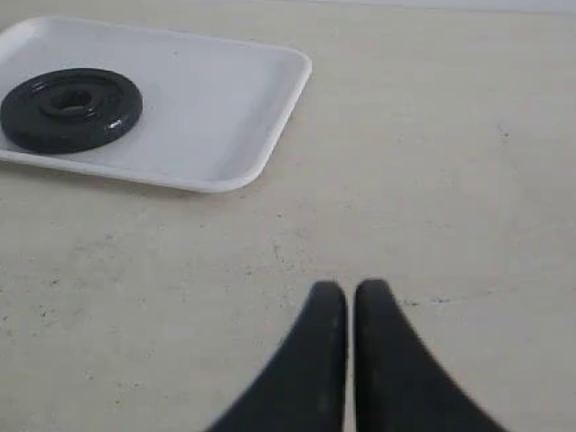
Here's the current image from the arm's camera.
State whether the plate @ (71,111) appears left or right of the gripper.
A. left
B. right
A

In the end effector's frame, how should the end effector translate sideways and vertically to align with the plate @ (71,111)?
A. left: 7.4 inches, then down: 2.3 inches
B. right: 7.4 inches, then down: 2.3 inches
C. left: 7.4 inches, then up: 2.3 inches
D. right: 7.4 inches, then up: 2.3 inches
A

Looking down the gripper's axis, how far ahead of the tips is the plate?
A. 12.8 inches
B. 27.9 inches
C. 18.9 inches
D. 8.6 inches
A

